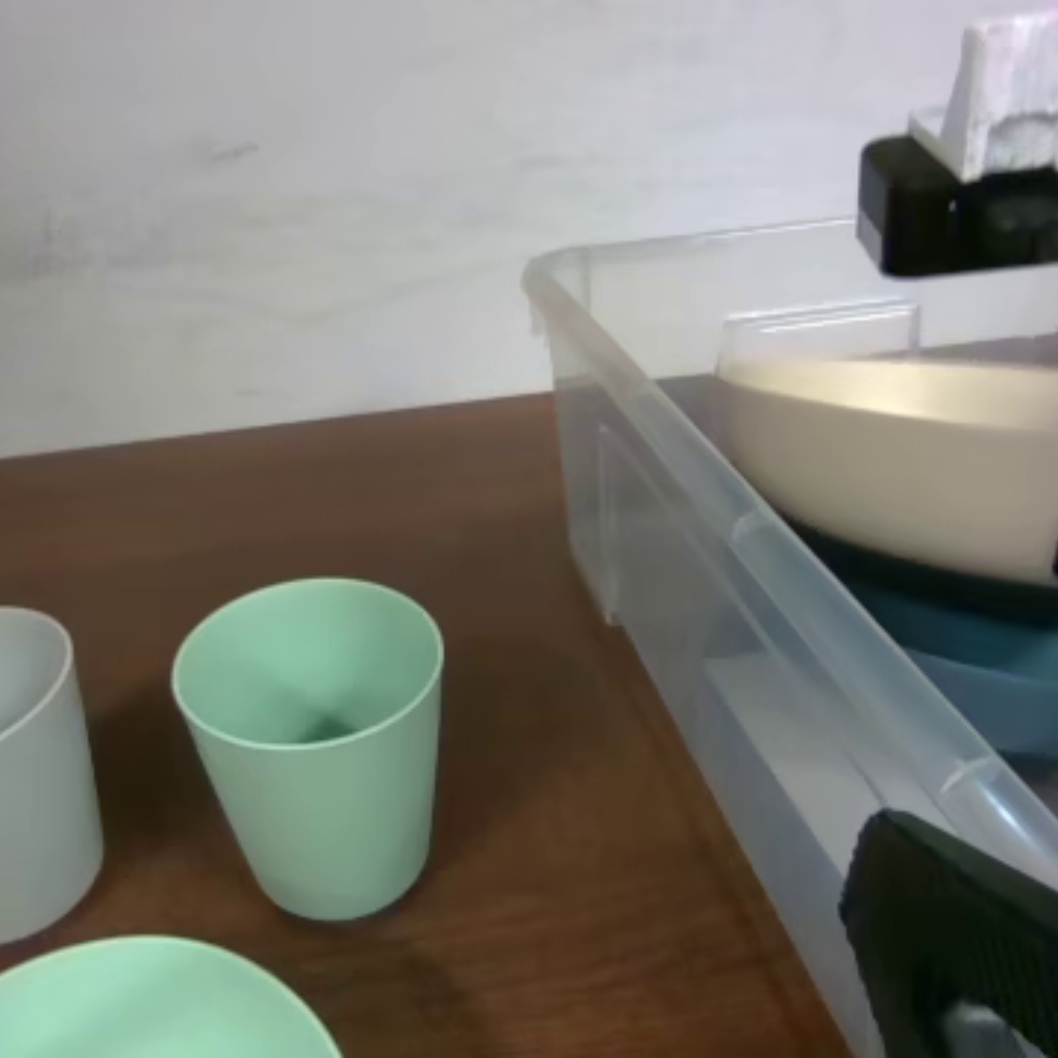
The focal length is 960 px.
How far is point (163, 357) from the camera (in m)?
0.604
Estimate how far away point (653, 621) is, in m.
0.351
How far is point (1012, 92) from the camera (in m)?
0.195
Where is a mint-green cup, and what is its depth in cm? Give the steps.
Position in the image: (312, 662)
Edges: (308, 580), (308, 915)
Size in pixels = 915 - 580 = 335 px
Actual size ≈ 10.1 cm
Distance = focal length × actual size / size in pixels = 960 × 10.1 / 335 = 28.9 cm
